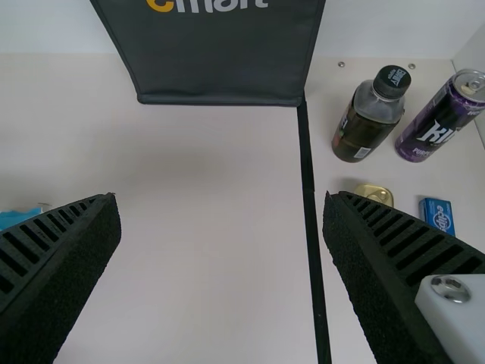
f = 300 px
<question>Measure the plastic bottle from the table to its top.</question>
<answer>167mm</answer>
